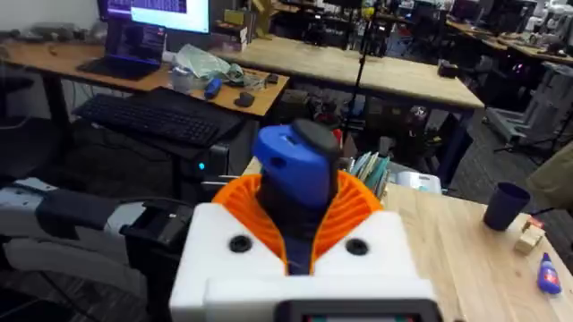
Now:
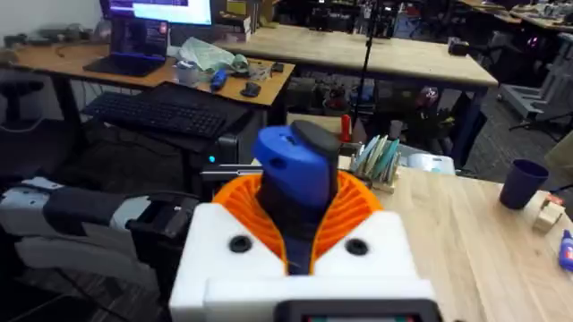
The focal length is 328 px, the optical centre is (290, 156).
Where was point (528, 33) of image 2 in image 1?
[514, 60]
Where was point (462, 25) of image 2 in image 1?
[451, 48]
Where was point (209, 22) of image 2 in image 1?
[206, 30]
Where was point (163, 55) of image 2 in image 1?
[158, 59]
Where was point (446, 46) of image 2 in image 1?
[435, 68]
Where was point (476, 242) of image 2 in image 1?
[460, 261]
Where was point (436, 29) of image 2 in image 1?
[427, 50]
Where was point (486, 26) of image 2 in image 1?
[474, 50]
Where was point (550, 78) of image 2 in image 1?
[533, 104]
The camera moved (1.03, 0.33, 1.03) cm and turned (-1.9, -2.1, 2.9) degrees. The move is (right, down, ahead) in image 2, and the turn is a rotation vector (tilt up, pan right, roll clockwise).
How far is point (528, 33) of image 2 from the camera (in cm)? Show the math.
Same point in image 1: (514, 60)
Lens distortion: small
Corrected for the turn = (514, 60) rotated by (1.9, 2.1, -2.9) degrees = (529, 33)
Shift in x = 529 - 528 = 1 px, too small to triangulate
Estimated depth ~ 375.6 cm
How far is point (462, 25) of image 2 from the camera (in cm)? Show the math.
Same point in image 1: (451, 48)
Lens distortion: small
Corrected for the turn = (451, 48) rotated by (1.9, 2.1, -2.9) degrees = (462, 25)
Shift in x = 462 - 462 = 0 px, too small to triangulate
Estimated depth ~ 434.5 cm
